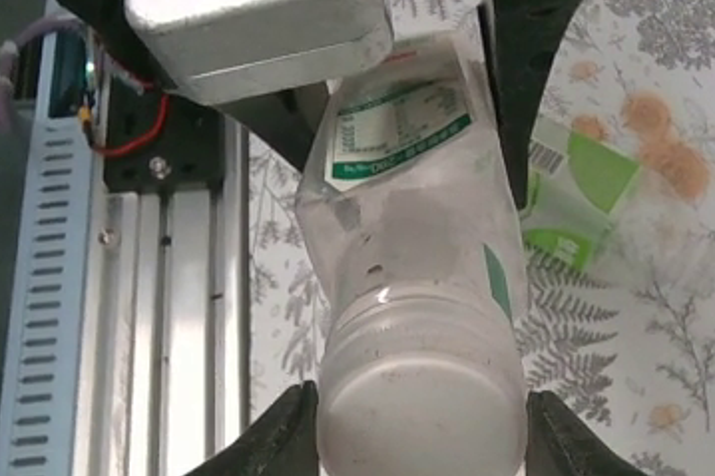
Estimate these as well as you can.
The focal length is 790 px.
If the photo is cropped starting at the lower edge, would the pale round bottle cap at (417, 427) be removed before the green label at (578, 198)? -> Yes
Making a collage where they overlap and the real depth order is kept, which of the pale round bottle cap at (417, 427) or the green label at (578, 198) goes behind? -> The green label
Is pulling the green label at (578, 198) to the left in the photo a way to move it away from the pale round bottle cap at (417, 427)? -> No
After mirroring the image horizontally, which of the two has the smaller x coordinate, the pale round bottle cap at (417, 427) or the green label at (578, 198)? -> The green label
